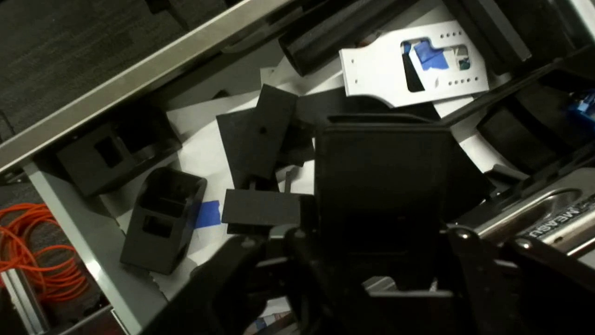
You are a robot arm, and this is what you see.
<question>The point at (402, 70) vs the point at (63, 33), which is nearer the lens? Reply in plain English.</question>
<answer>When the point at (402, 70) and the point at (63, 33) are compared by distance to the camera, the closer is the point at (402, 70).</answer>
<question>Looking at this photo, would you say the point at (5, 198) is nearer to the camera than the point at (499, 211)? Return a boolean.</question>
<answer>false</answer>
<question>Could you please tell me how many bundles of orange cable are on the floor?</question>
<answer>There is one bundle of orange cable on the floor.</answer>
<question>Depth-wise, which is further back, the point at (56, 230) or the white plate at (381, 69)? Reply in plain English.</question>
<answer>Comparing the point at (56, 230) with the white plate at (381, 69), the object at greater depth is the point at (56, 230).</answer>
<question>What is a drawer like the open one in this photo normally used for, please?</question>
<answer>It is normally used for storing things and keeping them organised.</answer>
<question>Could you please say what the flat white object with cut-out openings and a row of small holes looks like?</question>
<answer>A flat white plate or bracket</answer>
